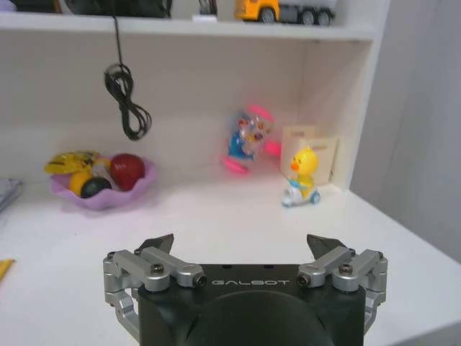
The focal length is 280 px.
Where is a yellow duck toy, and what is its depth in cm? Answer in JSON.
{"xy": [303, 191], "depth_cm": 58.7}
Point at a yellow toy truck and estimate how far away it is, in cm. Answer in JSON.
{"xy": [307, 12], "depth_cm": 53.9}
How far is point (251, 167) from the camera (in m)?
0.79
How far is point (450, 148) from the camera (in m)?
0.83
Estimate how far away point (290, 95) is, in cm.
78.8
